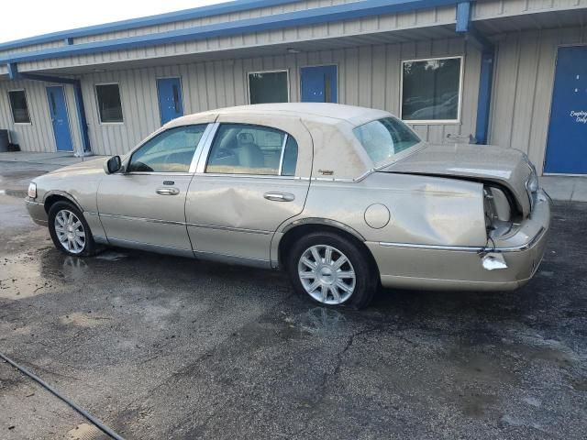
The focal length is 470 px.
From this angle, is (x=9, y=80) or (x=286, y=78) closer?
(x=286, y=78)

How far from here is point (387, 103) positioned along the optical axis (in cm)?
1009

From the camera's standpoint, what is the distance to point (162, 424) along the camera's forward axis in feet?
8.63

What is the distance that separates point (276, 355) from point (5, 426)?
165 cm

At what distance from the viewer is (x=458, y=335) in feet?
11.3

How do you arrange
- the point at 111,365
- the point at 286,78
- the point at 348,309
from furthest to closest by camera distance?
the point at 286,78 → the point at 348,309 → the point at 111,365

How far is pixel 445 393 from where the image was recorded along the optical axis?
2805 millimetres

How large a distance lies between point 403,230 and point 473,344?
0.94 meters

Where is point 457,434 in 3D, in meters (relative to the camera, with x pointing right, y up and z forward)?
(0.85, -1.12, 2.45)

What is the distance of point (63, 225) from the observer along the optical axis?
544 centimetres

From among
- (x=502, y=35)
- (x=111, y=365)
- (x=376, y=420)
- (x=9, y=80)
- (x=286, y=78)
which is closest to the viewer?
(x=376, y=420)

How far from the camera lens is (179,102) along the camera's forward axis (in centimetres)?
1303

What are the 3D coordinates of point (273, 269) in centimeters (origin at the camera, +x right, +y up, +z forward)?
(-17, -43, 414)

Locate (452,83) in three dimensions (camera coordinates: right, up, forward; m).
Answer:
(3.16, 2.70, 9.37)

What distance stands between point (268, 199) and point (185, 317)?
3.94 ft

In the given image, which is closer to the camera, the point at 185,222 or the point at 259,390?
the point at 259,390

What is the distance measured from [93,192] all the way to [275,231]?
227 centimetres

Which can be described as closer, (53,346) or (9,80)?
(53,346)

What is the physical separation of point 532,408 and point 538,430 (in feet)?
0.62

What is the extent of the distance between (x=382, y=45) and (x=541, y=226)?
7.24 metres

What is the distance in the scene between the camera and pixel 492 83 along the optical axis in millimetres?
9000

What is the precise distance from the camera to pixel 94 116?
49.1 feet

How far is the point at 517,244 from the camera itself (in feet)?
10.6
